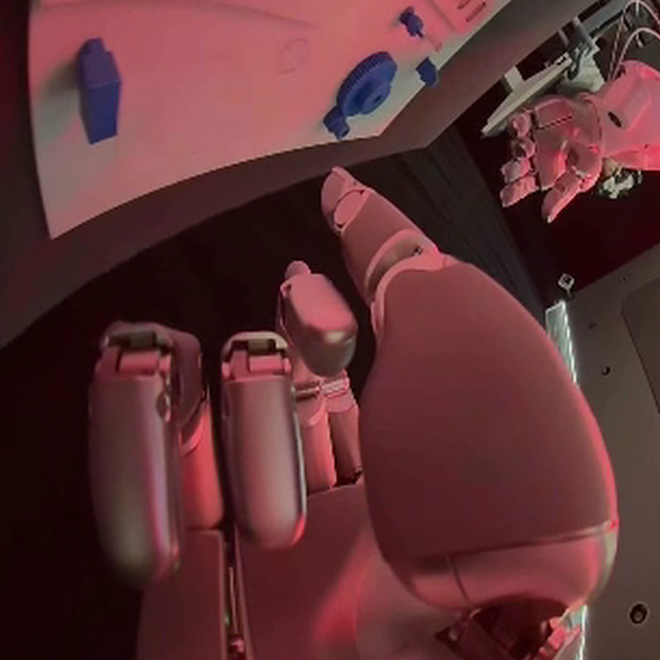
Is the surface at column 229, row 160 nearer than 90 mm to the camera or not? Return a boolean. False
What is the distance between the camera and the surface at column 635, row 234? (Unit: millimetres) The depth is 1772 mm.
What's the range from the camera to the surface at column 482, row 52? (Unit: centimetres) Roughly 31.4 cm from the viewpoint.
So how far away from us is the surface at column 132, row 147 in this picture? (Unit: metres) 0.129 m.
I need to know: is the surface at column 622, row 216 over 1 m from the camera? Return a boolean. True
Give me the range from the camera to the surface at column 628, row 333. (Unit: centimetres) Roughly 148.7 cm.
